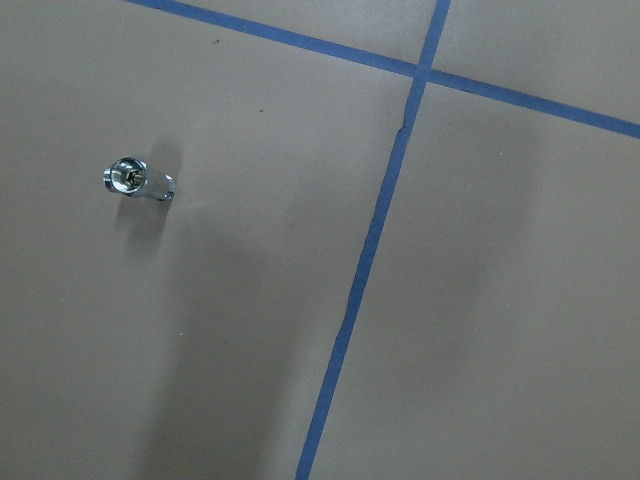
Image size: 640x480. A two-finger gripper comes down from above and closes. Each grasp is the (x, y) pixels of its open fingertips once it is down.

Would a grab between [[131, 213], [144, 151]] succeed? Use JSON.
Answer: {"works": true}

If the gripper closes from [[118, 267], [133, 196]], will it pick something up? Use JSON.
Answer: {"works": false, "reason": "finger_hits_object"}

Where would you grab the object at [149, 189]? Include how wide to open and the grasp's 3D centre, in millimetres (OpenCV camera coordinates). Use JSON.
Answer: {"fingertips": [[129, 212], [147, 149]], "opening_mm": 47, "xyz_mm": [-131, -41, 331]}

